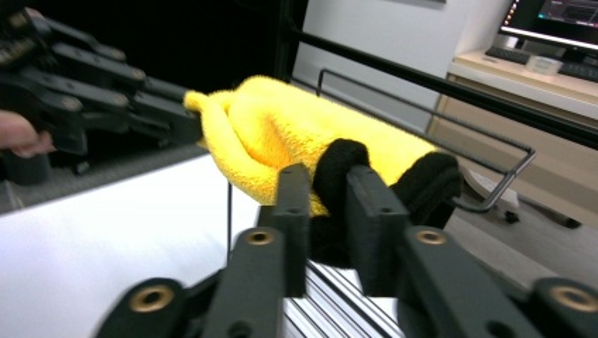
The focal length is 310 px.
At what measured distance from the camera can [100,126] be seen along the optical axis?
0.543ft

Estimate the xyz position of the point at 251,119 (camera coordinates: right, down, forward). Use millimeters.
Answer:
(-22, -24, 146)

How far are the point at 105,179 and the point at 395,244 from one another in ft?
5.596

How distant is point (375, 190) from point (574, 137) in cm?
95.8

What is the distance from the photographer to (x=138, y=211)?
0.468 m

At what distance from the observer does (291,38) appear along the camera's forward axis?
141.7 cm

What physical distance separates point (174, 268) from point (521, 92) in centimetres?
121.1

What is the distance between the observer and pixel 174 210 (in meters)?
0.479

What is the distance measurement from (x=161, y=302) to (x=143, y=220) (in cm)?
45.3

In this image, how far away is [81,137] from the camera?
6.96 inches

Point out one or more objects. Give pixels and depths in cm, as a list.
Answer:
- towel (282, 133): 12.4 cm

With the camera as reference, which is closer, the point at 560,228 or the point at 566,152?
the point at 566,152

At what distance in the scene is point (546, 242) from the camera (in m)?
1.454

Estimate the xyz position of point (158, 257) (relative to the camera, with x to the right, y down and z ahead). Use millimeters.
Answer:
(-186, 118, 406)

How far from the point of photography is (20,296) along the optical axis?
33.9cm

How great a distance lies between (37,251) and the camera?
0.388m

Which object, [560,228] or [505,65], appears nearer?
[505,65]

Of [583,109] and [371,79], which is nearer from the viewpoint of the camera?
[583,109]
